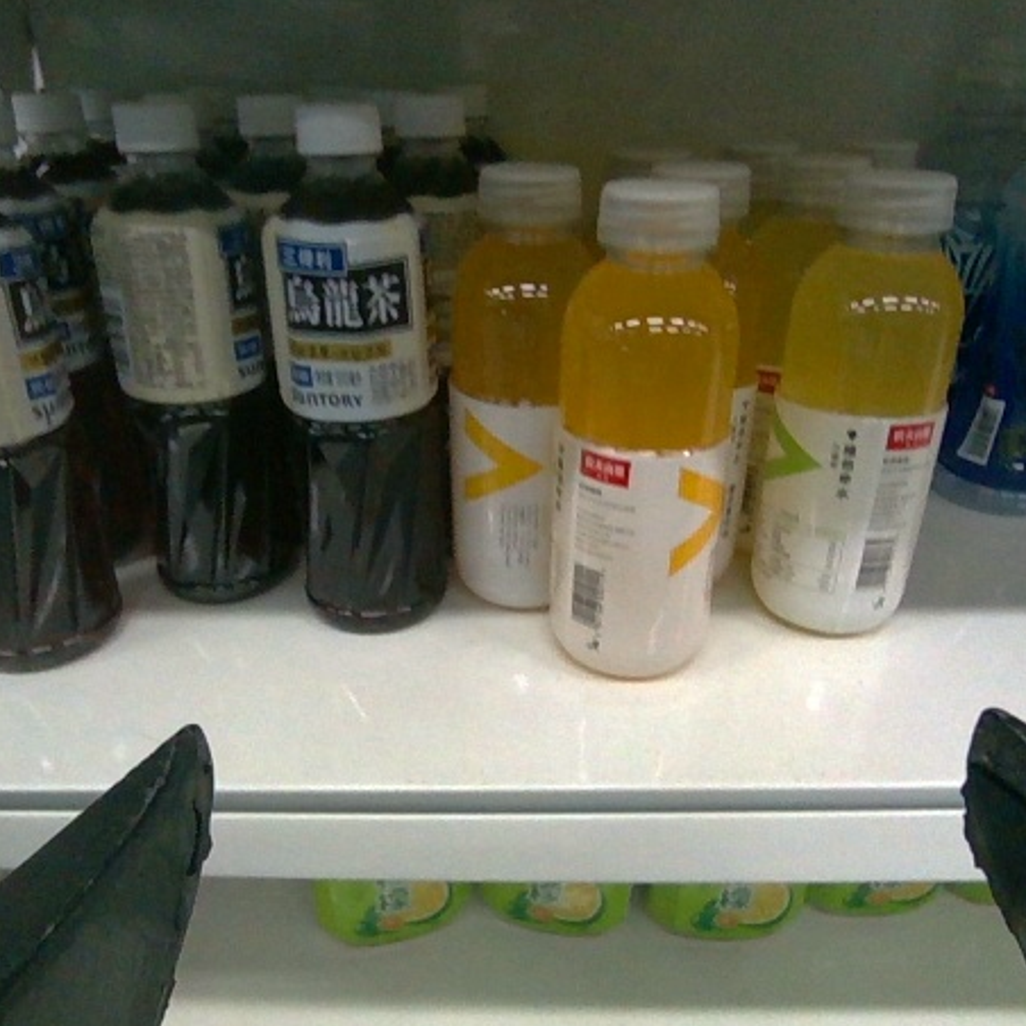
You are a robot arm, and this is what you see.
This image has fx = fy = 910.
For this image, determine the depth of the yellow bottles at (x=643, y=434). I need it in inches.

12.4 inches

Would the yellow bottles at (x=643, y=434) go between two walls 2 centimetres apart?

No

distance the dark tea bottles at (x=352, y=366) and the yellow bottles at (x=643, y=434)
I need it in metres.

0.110 metres

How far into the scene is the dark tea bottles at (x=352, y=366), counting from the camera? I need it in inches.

13.2 inches

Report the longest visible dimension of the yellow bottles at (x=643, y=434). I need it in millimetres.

186 millimetres

